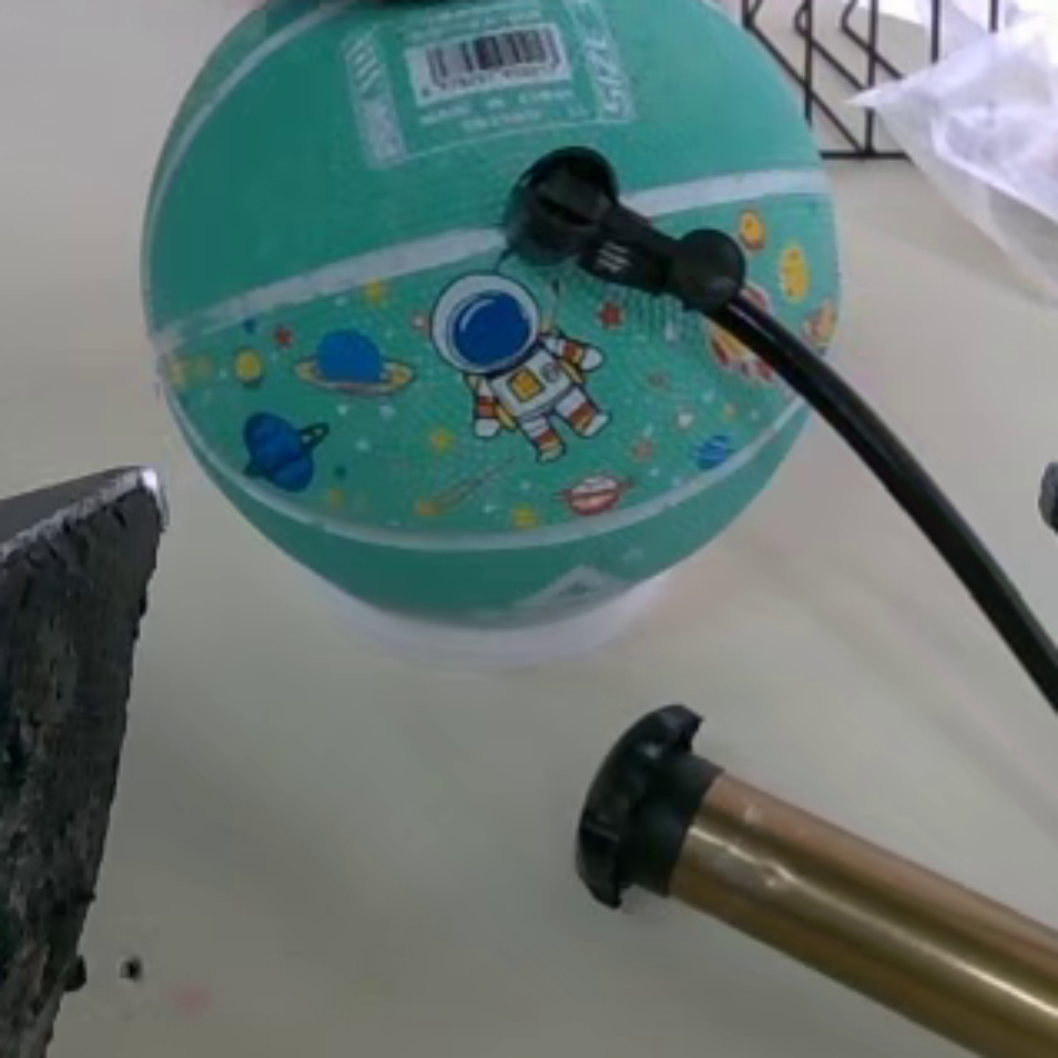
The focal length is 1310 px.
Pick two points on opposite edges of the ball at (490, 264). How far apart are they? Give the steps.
Real span ≈ 13.5 cm
Endpoints: (433, 5), (568, 609)
Span in the image = √((568 - 433)² + (609 - 5)²) = 619 px
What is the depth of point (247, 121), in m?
0.268
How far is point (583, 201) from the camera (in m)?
0.240
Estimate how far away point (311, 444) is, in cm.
27.0
